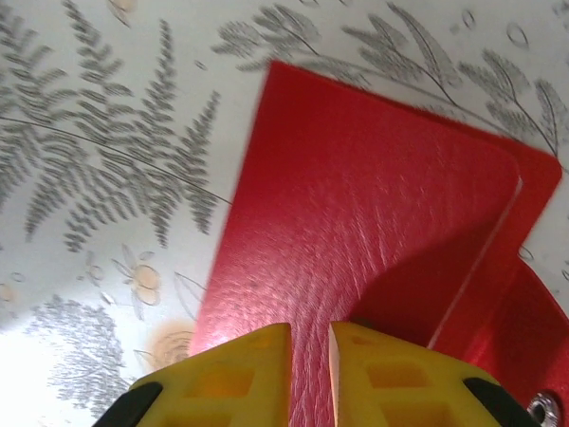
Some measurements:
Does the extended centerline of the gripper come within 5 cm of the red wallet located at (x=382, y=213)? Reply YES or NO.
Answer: YES
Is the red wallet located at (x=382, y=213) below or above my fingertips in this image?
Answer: above
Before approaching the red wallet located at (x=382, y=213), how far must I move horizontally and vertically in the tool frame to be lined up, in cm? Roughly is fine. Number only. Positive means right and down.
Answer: [2, -2]
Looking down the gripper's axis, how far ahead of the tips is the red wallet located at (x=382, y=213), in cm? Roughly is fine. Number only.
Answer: 3
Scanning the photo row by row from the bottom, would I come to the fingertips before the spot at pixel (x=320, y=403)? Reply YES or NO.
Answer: NO
